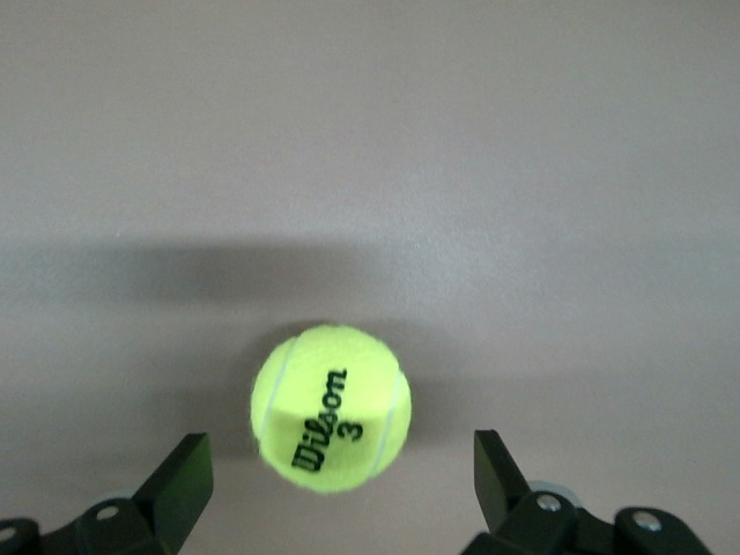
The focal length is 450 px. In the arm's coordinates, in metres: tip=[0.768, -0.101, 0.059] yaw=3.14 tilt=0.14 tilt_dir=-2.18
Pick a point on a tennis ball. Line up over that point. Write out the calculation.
Tennis ball: pixel (332, 407)
Going straight down, the gripper lands at: (343, 442)
Gap right in the image ≈ -0.004 m
Gap up in the image ≈ 0.014 m
Image right, in the arm's axes = (cos(yaw), sin(yaw)) = (cos(3.14), sin(3.14)) = (-1.000, 0.002)
Image up, in the arm's axes = (-sin(yaw), cos(yaw)) = (-0.002, -1.000)
Move = gap right × image right + gap up × image up = -0.004 × (-1.000, 0.002) + 0.014 × (-0.002, -1.000) = (0.004, -0.014) m
New position = tip + move = (0.768, -0.101) + (0.004, -0.014) = (0.772, -0.115) m
Distance to move = √(0.004² + (-0.014)²) = 0.015 m
Lined up already (within 0.02 m)? 0.015 < 0.02, so yes
